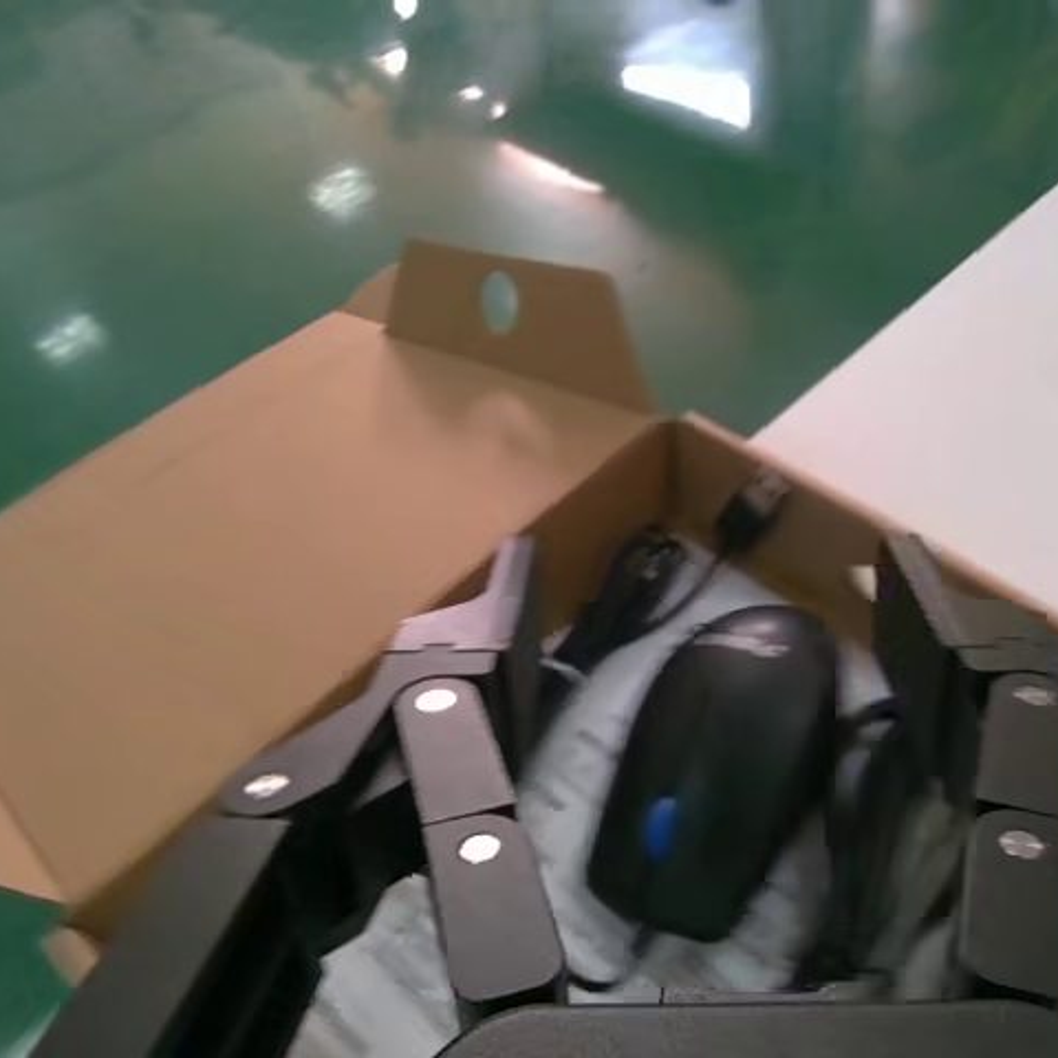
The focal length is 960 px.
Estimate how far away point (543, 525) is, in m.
0.320
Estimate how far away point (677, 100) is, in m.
0.645
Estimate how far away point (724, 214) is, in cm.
54.0
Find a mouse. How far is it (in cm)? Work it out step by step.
Location: (708, 761)
Endpoints: (657, 928), (794, 608)
Span in pixels = sqrt((794 - 657)^2 + (928 - 608)^2) = 348 px
True span ≈ 10.1 cm
Depth = focal length * true span / span in pixels = 960 * 10.1 / 348 = 27.9 cm
